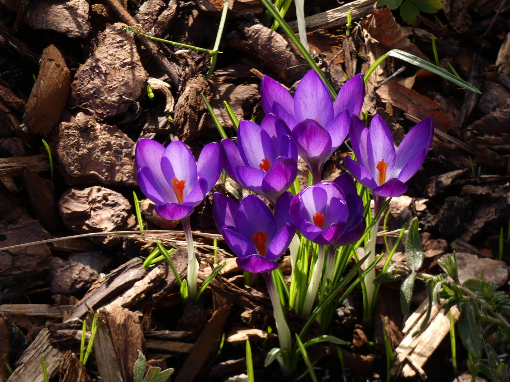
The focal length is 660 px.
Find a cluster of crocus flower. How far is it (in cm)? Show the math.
Position in the image: (279, 172)
Edges: (158, 213), (432, 136)
Apparent span = √((432 − 158)² + (213 − 136)²) = 285 px
Actual span ≈ 13.2 cm
Distance from the camera = focal length × actual span ÷ apparent span = 660 × 13.2 ÷ 285 = 30.6 cm
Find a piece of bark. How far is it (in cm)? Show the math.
Position in the image: (132, 285)
Edges: (70, 312), (187, 265)
Apparent span = √((187 − 70)² + (312 − 265)²) = 126 px
Actual span ≈ 6.8 cm
Distance from the camera = focal length × actual span ÷ apparent span = 660 × 6.8 ÷ 126 = 35.6 cm
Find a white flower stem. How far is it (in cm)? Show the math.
Position in the image: (372, 273)
Edges: (367, 316), (380, 216)
Apparent span = √((380 − 367)² + (316 − 216)²) = 101 px
Actual span ≈ 5.3 cm
Distance from the camera = focal length × actual span ÷ apparent span = 660 × 5.3 ÷ 101 = 34.6 cm
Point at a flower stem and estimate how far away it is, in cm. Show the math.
Position in the image: (190, 259)
Edges: (187, 217), (193, 297)
Apparent span = √((193 − 187)² + (297 − 217)²) = 80 px
Actual span ≈ 4.2 cm
Distance from the camera = focal length × actual span ÷ apparent span = 660 × 4.2 ÷ 80 = 34.6 cm
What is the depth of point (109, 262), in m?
0.38
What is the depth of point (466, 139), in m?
0.42
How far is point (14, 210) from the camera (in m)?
0.38
